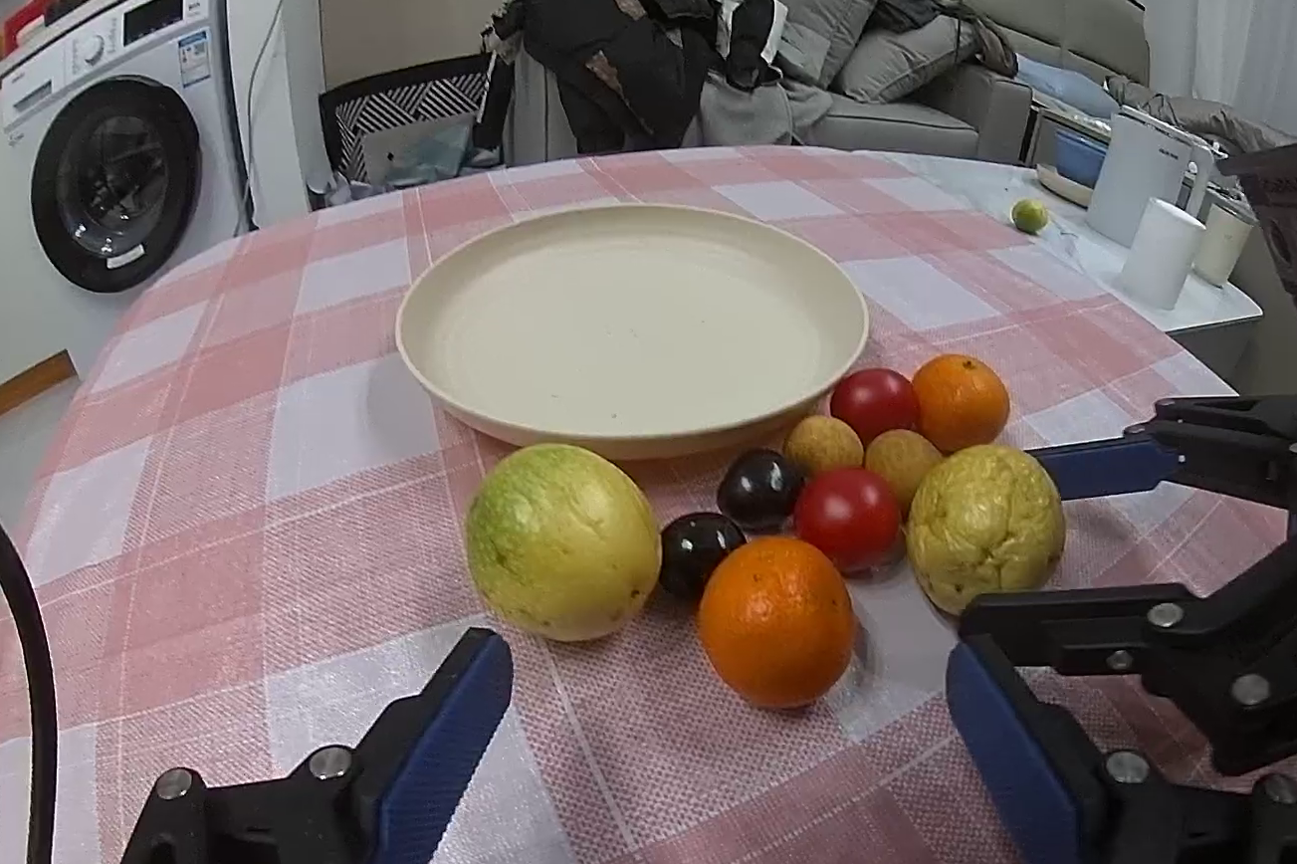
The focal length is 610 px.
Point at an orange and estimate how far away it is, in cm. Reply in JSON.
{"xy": [778, 624], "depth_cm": 12.6}
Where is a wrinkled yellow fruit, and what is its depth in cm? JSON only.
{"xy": [988, 512], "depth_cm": 14.3}
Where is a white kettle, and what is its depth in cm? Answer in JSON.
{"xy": [1149, 152], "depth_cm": 67.2}
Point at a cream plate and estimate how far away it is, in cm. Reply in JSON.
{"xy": [629, 331], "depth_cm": 25.9}
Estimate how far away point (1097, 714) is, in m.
0.146
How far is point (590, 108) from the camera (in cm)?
91.5
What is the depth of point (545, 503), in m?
0.130
